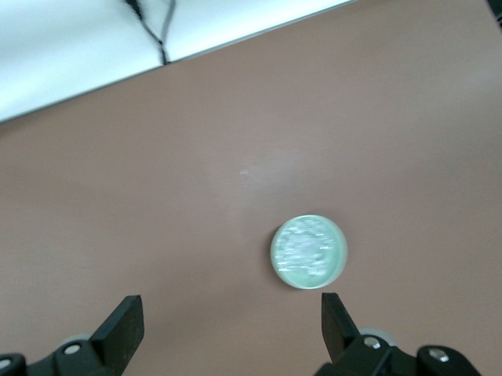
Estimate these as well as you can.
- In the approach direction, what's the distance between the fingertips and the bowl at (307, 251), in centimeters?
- 40.8 cm
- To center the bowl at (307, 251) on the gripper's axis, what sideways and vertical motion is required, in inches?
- right by 4.7 in; down by 4.2 in
